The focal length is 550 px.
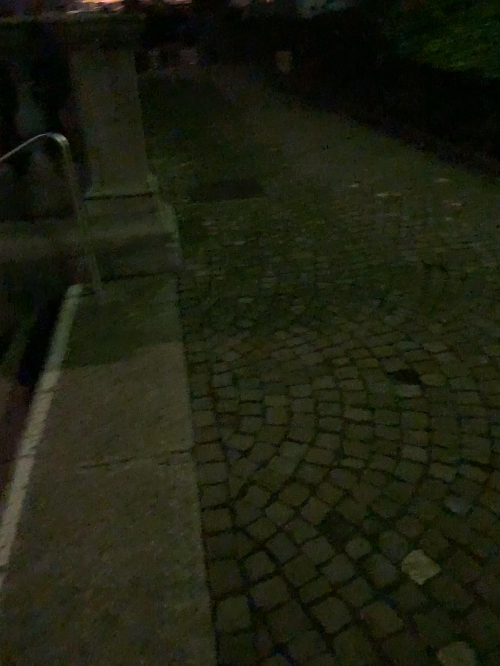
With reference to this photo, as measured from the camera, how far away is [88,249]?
339cm

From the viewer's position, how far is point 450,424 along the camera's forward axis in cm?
208

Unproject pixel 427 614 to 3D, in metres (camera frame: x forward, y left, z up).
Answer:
(1.44, -0.47, -0.75)

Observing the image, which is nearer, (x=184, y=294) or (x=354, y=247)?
(x=184, y=294)

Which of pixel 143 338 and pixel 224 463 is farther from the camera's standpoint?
pixel 143 338

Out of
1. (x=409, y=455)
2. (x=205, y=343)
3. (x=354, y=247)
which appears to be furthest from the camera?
(x=354, y=247)

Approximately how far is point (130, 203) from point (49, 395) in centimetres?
145

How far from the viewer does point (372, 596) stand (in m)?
1.48

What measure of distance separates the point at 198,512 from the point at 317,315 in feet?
4.70

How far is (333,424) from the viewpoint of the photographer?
7.04 ft

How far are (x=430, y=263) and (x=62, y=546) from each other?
261 cm

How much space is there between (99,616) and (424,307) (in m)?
2.13

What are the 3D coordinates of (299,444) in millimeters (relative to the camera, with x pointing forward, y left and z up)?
(2043, -188, -443)

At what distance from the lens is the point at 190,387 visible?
7.84 feet

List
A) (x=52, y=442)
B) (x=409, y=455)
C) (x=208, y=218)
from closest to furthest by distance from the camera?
(x=409, y=455) < (x=52, y=442) < (x=208, y=218)

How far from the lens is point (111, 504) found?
71.3 inches

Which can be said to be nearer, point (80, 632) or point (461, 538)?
point (80, 632)

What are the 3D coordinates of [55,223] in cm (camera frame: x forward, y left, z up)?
(337, 119, 63)

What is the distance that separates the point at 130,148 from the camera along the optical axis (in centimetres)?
328

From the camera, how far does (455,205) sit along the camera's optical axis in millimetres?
4266

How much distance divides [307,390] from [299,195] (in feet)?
8.88

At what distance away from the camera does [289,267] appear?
3484 millimetres

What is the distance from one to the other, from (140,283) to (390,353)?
158 centimetres
